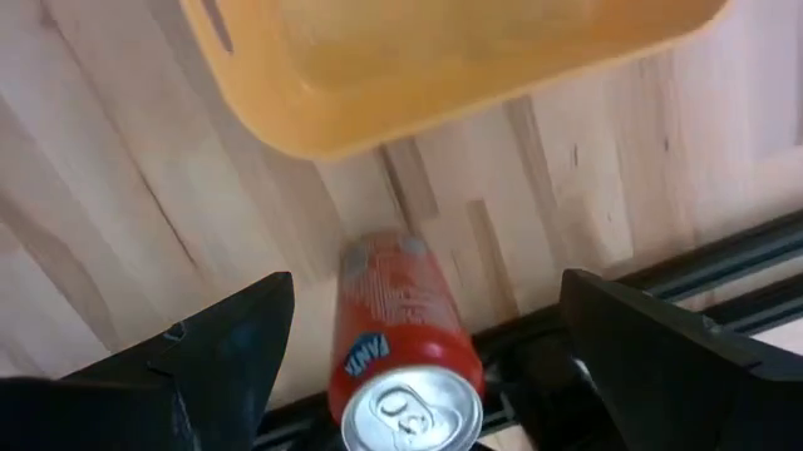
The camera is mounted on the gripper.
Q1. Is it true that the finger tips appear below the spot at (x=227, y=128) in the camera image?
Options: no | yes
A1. yes

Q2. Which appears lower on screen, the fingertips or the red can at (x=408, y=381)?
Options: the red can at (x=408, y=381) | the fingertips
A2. the red can at (x=408, y=381)

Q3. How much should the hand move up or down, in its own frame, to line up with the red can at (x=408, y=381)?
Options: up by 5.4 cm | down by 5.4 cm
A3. down by 5.4 cm

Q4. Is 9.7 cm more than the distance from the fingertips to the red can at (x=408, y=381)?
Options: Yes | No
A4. Yes

